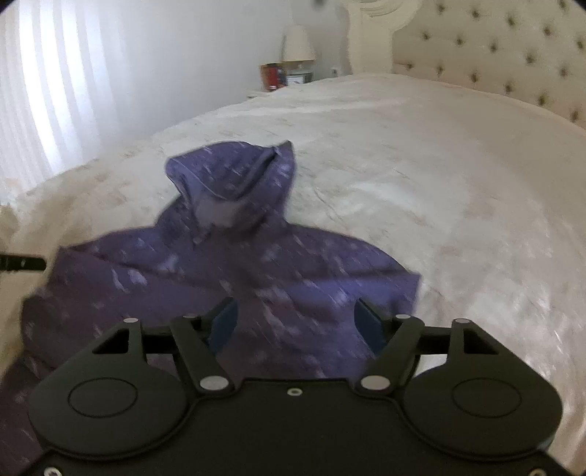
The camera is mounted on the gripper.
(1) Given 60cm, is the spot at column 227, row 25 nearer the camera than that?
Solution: nope
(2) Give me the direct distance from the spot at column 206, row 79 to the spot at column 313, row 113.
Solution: It comes to 98.9cm.
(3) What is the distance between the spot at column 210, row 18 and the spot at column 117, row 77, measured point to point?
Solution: I'd say 60.4cm.
